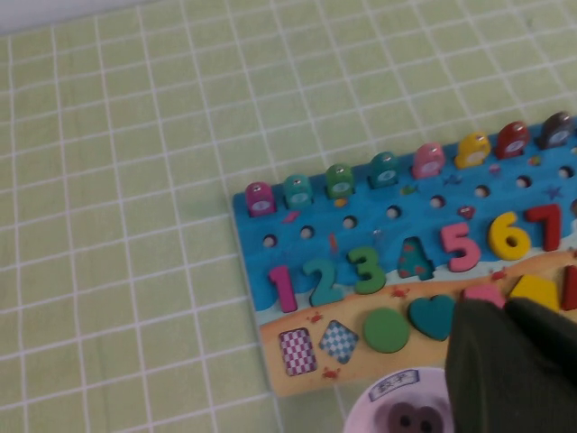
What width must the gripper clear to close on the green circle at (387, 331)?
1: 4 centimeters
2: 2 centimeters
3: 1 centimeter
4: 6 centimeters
1
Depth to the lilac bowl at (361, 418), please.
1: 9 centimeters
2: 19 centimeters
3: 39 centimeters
3
